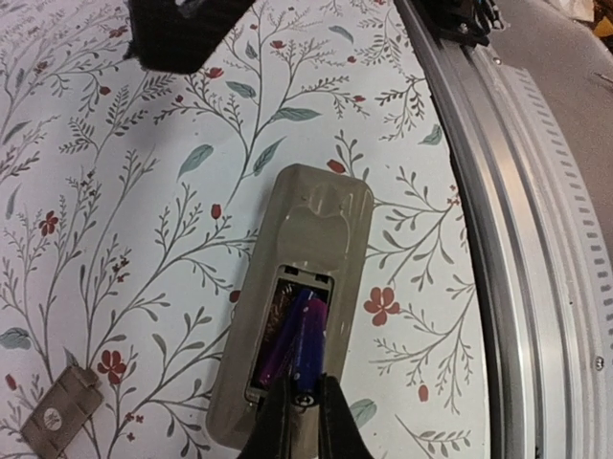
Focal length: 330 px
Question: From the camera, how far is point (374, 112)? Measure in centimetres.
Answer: It's 20.3 cm away.

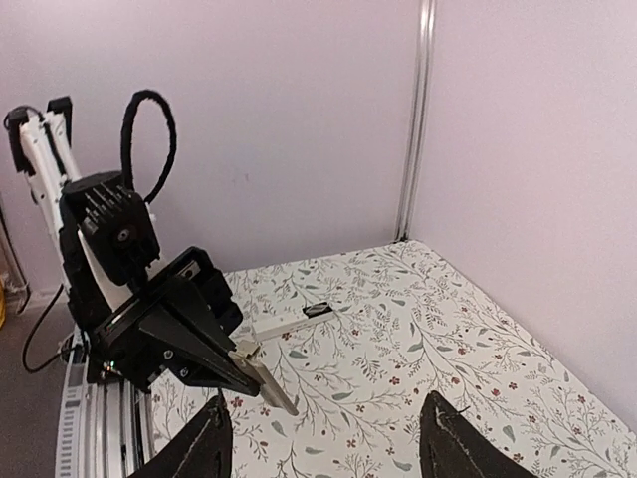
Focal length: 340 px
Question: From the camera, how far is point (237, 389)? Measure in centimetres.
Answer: It's 17.5 cm away.

